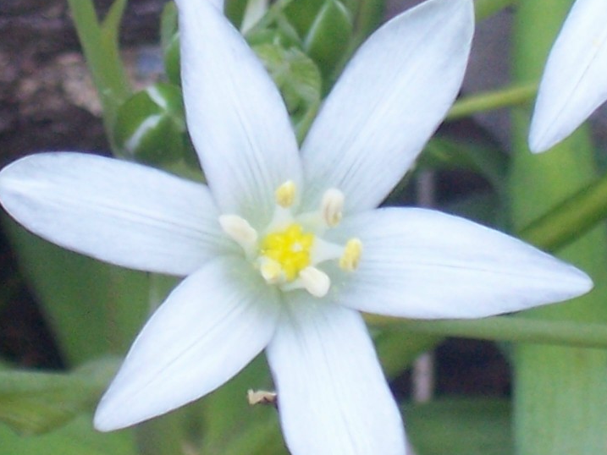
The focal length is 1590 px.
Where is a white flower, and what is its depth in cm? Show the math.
Position in the image: (290, 243)
Endpoints: (0, 200), (585, 278)
Span in the image = sqrt((585 - 0)^2 + (278 - 200)^2) = 590 px
Real span ≈ 3.6 cm
Distance = focal length * real span / span in the image = 1590 * 3.6 / 590 = 9.7 cm
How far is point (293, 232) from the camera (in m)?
0.10
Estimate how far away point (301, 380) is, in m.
0.10
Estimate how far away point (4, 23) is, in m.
0.14
